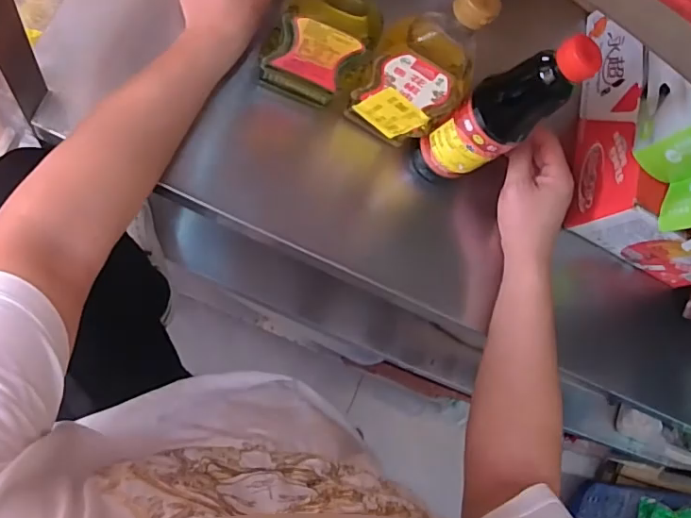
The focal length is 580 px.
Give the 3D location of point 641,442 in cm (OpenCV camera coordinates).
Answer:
(69.4, 42.9, 116.8)

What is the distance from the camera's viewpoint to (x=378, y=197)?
24.49 inches

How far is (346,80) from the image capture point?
21.30 inches

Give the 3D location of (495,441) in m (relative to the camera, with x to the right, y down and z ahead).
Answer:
(0.139, 0.165, 0.498)

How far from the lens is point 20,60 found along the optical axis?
384 millimetres

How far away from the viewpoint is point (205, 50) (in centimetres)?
44.2

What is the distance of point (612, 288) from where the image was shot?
70.0 centimetres

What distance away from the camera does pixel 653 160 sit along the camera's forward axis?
0.51 m

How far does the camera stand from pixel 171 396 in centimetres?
55.0

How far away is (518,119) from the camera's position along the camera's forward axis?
0.45 m

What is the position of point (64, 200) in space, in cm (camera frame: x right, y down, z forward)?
(-18.9, -3.8, 35.8)

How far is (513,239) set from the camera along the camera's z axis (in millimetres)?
550
